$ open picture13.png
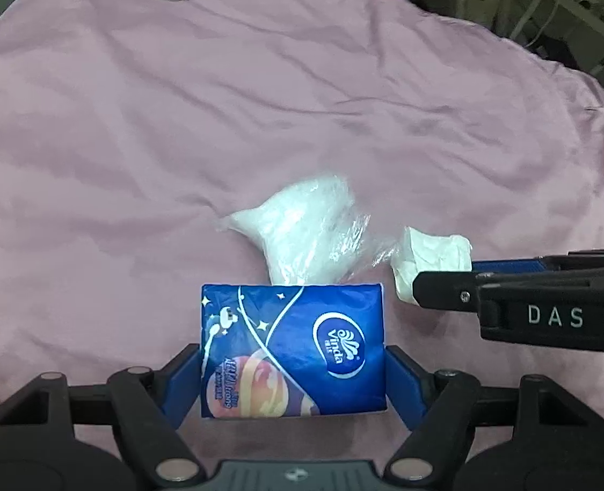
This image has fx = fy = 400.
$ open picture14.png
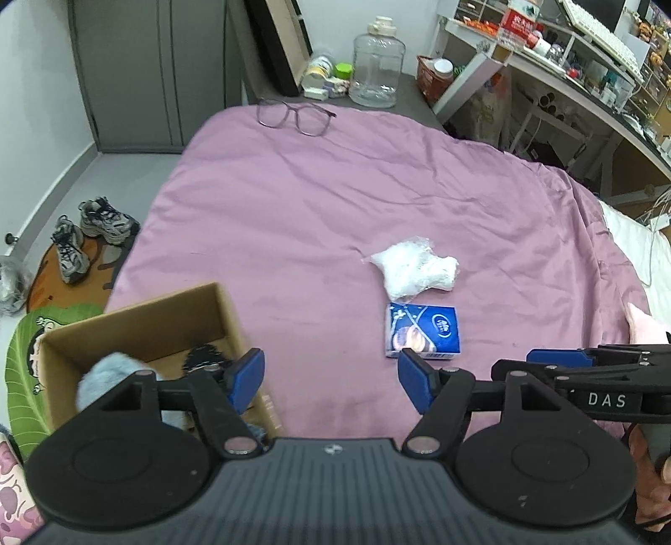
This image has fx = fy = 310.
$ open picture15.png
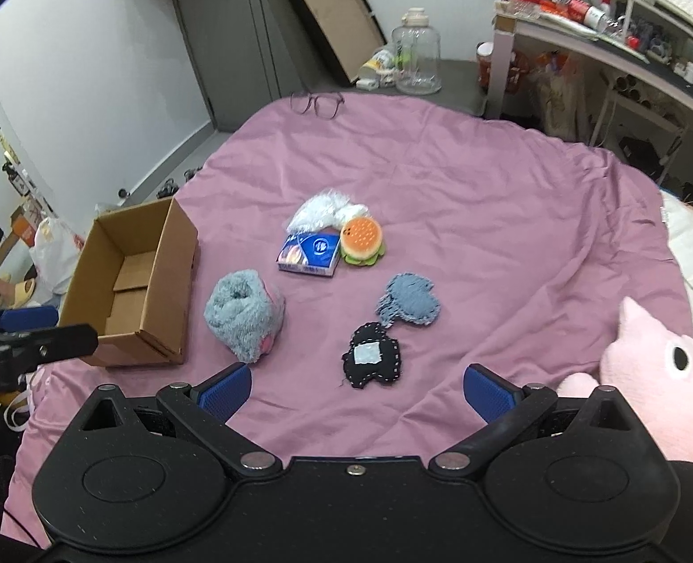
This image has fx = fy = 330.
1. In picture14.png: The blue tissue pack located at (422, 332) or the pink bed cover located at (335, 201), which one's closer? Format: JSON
{"value": "blue tissue pack"}
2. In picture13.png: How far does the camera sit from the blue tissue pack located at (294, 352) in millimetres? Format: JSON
{"value_mm": 136}
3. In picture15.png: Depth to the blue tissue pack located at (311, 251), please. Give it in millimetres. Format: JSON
{"value_mm": 397}
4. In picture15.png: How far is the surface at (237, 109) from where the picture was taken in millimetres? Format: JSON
{"value_mm": 1474}
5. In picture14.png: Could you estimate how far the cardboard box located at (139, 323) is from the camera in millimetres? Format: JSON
{"value_mm": 198}
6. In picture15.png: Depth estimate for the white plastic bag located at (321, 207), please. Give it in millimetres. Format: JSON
{"value_mm": 427}
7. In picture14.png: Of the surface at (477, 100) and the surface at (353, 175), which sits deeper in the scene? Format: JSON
{"value": "surface at (477, 100)"}
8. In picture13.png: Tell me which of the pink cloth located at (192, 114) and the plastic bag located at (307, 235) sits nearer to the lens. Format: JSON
{"value": "plastic bag"}
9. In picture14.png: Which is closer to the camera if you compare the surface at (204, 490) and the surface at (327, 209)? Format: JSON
{"value": "surface at (204, 490)"}
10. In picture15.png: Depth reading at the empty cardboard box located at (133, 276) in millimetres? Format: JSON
{"value_mm": 435}
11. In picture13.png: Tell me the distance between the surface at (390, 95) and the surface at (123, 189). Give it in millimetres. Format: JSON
{"value_mm": 225}
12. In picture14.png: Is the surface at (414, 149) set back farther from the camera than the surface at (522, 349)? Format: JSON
{"value": true}
